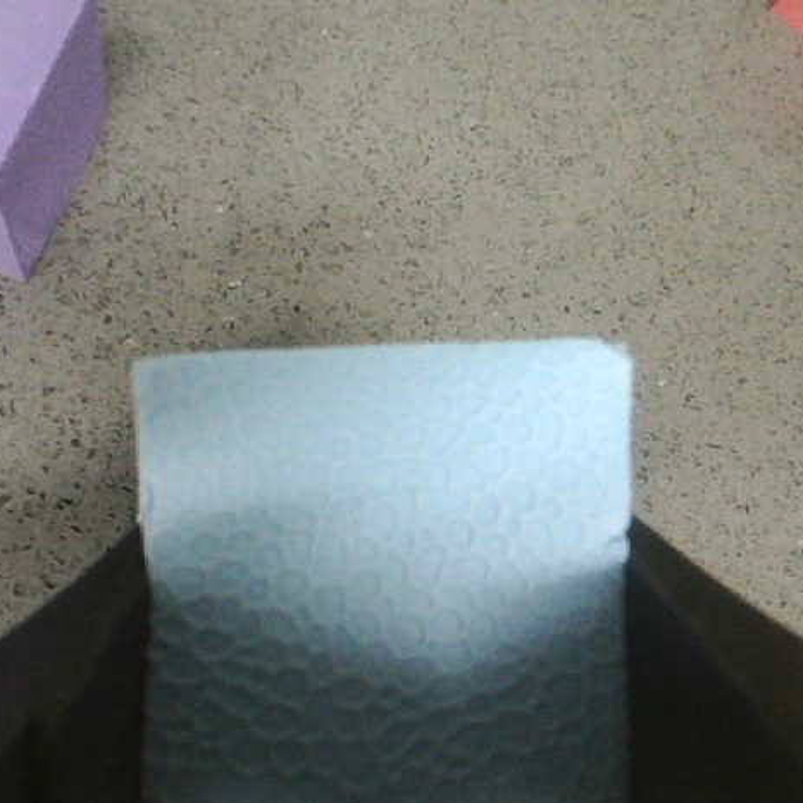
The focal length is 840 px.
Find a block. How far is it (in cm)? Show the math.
Position in the image: (385, 547)
Opposite edges: (152, 583), (622, 583)
Size in pixels = 622 - 152 = 470 px
True size: about 5.5 cm
Depth = focal length * true size / size in pixels = 840 * 5.5 / 470 = 9.8 cm
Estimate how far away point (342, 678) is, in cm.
9.7
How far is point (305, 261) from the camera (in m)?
0.266
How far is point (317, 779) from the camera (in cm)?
9.5
